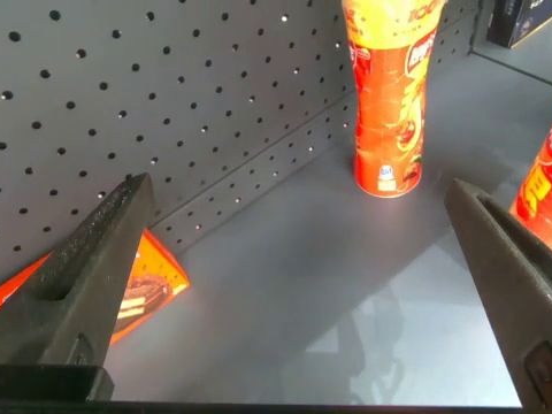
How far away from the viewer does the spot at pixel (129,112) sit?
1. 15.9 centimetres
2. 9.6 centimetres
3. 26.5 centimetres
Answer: 3
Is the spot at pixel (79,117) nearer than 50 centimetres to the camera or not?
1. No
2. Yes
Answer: 2
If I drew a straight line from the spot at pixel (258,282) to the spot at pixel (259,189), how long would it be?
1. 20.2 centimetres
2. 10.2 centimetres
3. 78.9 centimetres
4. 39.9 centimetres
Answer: 2
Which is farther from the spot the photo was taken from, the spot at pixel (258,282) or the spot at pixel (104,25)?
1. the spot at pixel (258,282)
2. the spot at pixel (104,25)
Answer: 1
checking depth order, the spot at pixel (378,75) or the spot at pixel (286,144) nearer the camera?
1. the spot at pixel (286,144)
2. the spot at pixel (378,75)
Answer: 2
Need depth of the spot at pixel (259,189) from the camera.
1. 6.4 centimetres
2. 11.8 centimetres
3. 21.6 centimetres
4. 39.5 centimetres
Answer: 4
